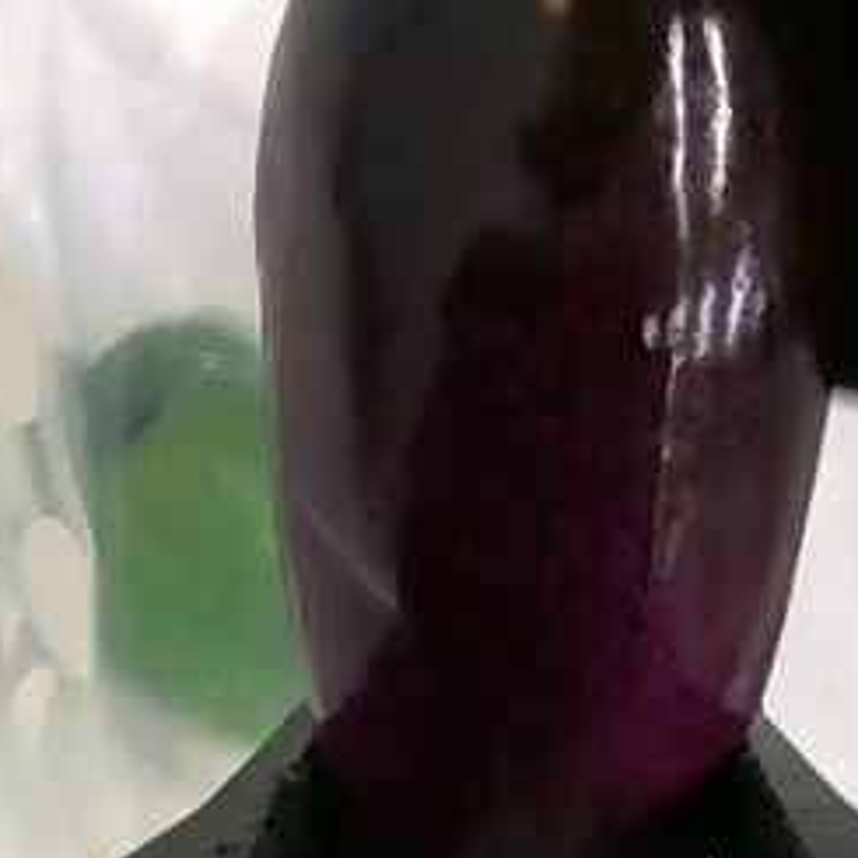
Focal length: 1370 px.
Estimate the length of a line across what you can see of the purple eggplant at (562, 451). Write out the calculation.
Physical size ≈ 4.1 cm
Edges: (278, 451), (817, 451)
Apparent size = 817 - 278 = 539 px
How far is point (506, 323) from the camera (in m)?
0.089
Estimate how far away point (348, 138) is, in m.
0.089
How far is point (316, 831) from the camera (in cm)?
12.4
